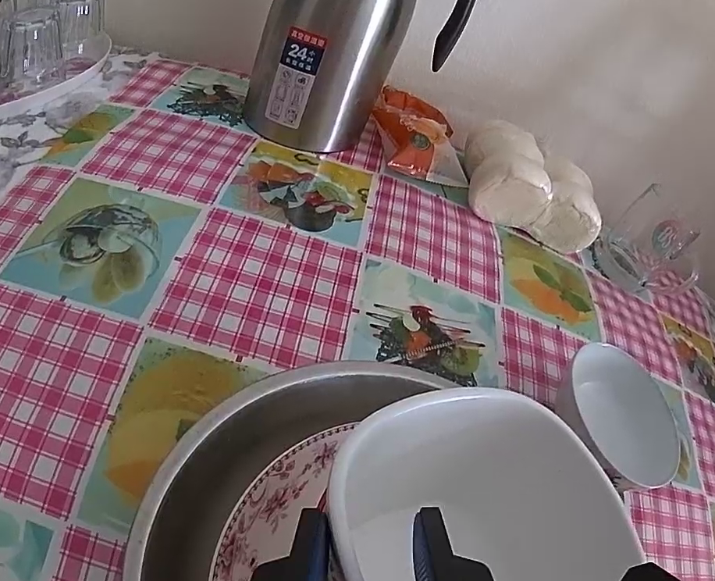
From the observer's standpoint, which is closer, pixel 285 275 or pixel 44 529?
pixel 44 529

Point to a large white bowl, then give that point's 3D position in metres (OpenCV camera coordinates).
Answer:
(496, 480), at (0.051, 0.067, 0.158)

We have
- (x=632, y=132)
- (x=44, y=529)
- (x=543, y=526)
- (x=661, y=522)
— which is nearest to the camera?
(x=543, y=526)

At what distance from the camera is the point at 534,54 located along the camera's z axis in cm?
50.5

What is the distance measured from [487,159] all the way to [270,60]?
0.736 feet

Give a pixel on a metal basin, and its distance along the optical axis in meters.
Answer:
[191, 480], 0.170 meters

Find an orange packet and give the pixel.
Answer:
[414,133]

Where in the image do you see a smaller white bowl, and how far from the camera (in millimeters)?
[628, 418], 315 millimeters

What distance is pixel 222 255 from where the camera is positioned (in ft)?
1.082

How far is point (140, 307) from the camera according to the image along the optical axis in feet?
0.916

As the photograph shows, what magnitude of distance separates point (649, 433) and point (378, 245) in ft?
0.848

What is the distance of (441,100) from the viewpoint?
22.39 inches

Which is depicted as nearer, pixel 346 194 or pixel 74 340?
pixel 74 340

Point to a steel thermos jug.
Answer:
[339, 19]

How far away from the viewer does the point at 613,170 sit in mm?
584

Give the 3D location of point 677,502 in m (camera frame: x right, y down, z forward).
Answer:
(0.282, 0.168, 0.320)

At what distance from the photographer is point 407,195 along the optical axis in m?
0.451

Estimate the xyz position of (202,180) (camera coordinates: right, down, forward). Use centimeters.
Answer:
(-12.5, -9.4, 37.4)

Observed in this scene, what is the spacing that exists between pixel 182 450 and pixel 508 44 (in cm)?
54.9

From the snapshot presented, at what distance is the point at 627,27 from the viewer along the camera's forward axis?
1.473 feet

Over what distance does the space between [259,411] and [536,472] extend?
0.119 metres

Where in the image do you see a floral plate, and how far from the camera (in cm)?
(285, 511), 18.9 cm

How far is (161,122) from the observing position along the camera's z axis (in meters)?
0.421
